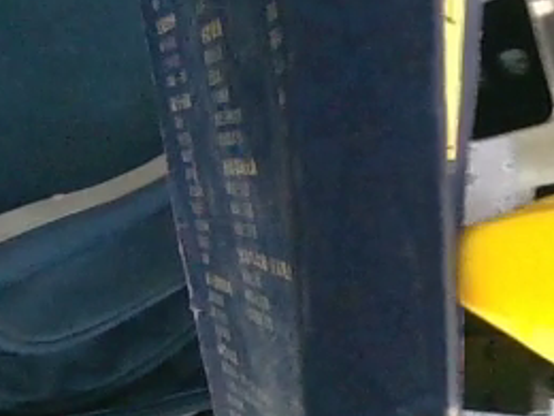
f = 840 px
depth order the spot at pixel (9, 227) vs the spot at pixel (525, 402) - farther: The spot at pixel (9, 227).
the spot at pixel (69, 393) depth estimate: 0.338 metres.
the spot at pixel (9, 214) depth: 0.317 metres.
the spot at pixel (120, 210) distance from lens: 0.362 metres.
